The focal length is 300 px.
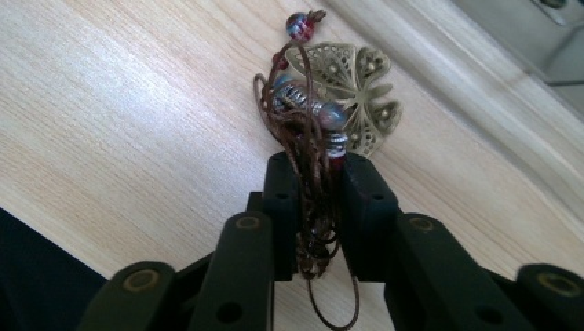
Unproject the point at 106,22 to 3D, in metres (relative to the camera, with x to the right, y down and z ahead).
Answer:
(-0.071, -0.055, 0.114)

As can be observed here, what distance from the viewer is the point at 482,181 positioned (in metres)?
0.117

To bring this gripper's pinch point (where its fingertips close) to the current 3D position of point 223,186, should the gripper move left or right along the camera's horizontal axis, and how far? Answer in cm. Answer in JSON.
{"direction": "left", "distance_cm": 3.7}

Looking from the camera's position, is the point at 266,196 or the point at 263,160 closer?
the point at 266,196

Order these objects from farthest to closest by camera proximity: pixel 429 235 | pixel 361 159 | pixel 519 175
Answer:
pixel 519 175, pixel 361 159, pixel 429 235

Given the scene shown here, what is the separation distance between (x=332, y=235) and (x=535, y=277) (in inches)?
2.09

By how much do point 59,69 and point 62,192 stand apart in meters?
0.051

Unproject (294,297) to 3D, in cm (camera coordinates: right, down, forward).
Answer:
(0.1, 5.9, 13.3)

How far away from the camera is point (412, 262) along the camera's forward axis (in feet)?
0.200

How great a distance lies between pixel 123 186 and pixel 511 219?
161 millimetres

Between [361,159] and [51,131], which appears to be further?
[51,131]

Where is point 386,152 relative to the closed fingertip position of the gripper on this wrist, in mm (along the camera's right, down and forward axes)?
(28, -12, 5)

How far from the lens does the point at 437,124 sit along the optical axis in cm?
11.4

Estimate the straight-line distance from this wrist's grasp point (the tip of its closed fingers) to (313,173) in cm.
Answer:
2.1

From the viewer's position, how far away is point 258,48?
4.42 inches

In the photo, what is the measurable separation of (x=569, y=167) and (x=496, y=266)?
0.048 m

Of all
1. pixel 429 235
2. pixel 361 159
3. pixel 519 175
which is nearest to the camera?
pixel 429 235

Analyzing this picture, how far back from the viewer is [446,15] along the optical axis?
0.106 metres

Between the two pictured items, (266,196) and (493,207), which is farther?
(493,207)

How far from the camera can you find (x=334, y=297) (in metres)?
0.132

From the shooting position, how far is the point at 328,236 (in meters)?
0.097

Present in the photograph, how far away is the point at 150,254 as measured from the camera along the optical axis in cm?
13.2

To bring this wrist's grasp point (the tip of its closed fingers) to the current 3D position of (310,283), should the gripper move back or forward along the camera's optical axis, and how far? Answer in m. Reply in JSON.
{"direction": "forward", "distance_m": 0.018}

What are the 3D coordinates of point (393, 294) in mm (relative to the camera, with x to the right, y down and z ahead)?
(24, 31, 72)

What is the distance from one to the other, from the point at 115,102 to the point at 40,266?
0.128 m

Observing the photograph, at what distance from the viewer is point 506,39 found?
0.106 meters

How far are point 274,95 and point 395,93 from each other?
0.049m
